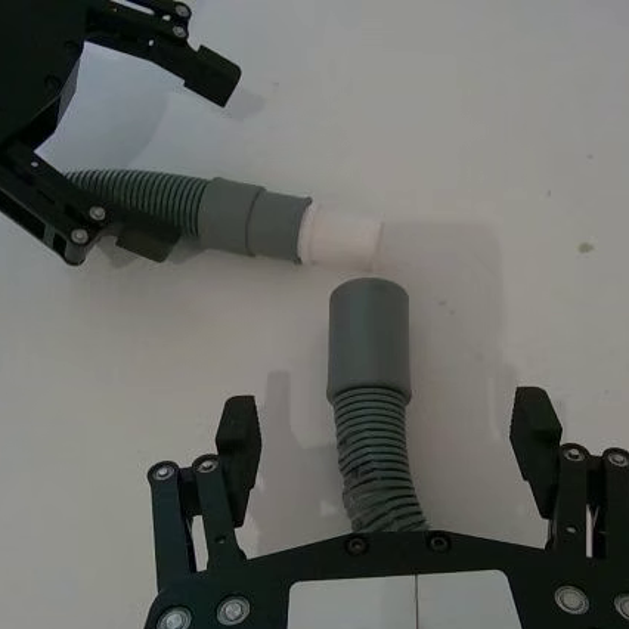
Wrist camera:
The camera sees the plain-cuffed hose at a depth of fifteen centimetres.
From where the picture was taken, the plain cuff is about seventeen centimetres away.
